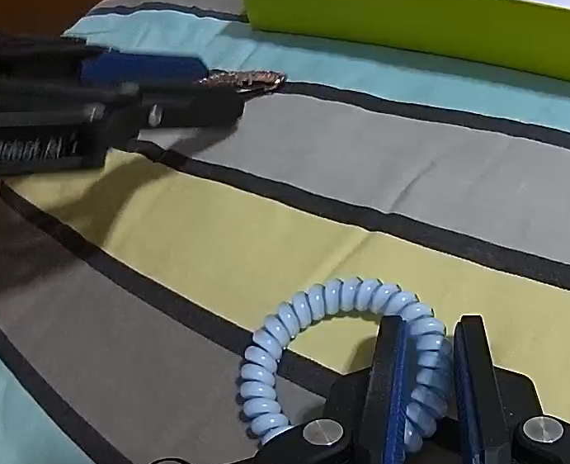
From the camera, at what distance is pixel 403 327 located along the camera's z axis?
11.1 cm

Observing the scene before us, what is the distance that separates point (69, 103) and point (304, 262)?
8.6 centimetres

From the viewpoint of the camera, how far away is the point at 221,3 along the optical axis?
29.4 cm

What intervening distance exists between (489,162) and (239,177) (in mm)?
89

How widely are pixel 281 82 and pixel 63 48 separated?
0.102m

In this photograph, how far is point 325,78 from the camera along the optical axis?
20.9 cm

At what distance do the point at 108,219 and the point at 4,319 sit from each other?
6.1 cm

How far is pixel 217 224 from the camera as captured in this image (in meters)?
0.175

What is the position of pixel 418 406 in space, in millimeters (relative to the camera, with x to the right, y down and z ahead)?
(29, 41, 110)

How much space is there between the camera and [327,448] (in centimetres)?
7.6

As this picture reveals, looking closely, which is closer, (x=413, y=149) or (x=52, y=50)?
(x=413, y=149)

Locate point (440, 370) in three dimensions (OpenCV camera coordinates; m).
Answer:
(0.035, 0.033, 0.113)

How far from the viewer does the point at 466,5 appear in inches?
6.50

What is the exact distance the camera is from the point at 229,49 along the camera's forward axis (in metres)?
0.252

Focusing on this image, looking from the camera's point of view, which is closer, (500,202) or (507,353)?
(507,353)

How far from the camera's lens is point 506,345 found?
0.116m

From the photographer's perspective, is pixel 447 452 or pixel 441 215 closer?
pixel 447 452

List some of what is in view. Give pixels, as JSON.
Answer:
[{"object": "pale blue coil tie", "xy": [340, 353]}]
